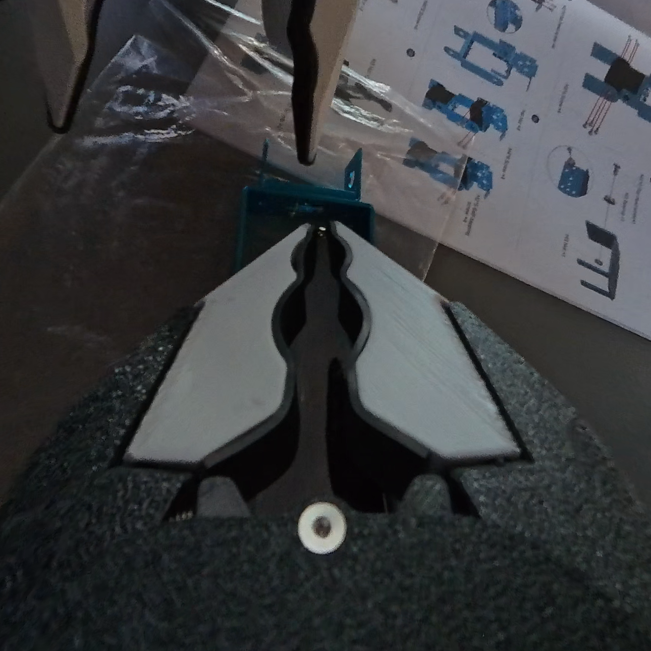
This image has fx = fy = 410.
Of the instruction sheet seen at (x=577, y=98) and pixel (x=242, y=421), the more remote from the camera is the instruction sheet seen at (x=577, y=98).
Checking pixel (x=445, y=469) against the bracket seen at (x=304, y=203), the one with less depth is pixel (x=445, y=469).
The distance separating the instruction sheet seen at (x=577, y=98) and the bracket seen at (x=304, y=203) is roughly 20.2cm.
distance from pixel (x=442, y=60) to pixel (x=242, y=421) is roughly 23.8cm
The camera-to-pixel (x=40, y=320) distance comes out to 15.8cm.
